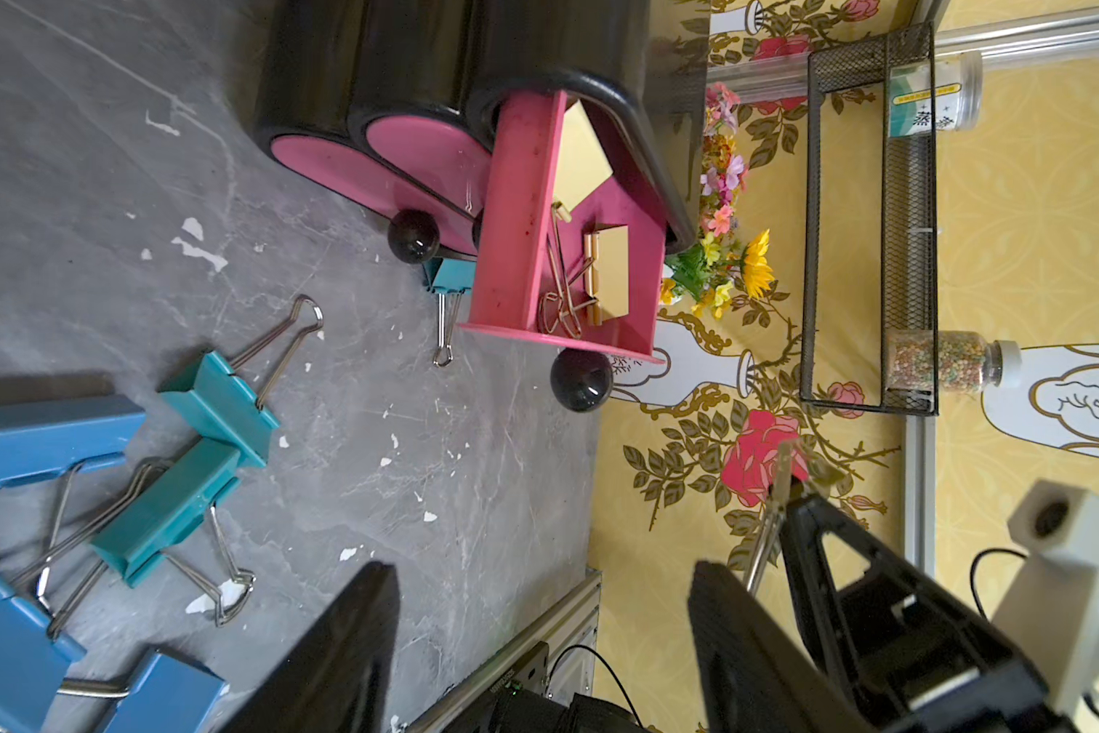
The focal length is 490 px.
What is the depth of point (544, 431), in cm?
55.1
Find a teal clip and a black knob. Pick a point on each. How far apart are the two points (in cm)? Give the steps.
Teal clip: at (211, 395), depth ≈ 20.4 cm
Black knob: at (579, 374), depth ≈ 22.8 cm
Offset across the image ≈ 15.7 cm
Depth offset = 22.8 − 20.4 = 2.4 cm
Straight-line distance = √(offset across the image² + depth offset²) = √(15.7² + 2.4²) = 15.9 cm
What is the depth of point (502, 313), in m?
0.156
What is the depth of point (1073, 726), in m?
0.164
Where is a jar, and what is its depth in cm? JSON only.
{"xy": [981, 365], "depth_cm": 50.5}
